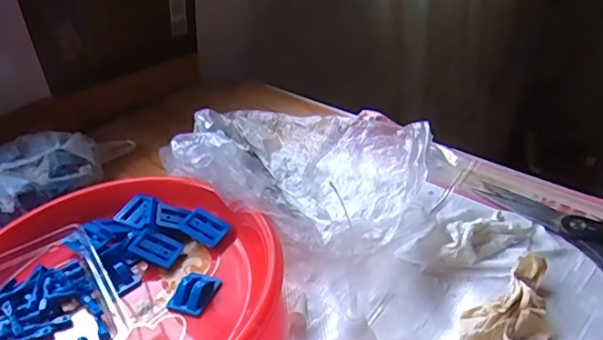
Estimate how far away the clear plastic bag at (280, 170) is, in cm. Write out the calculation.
Endpoints: (161, 156), (426, 177)
Actual size ≈ 27.4 cm
Apparent size = sqrt((426 - 161)^2 + (177 - 156)^2) = 266 px
Focal length ≈ 520 px
Depth = focal length * actual size / apparent size = 520 * 27.4 / 266 = 53.6 cm
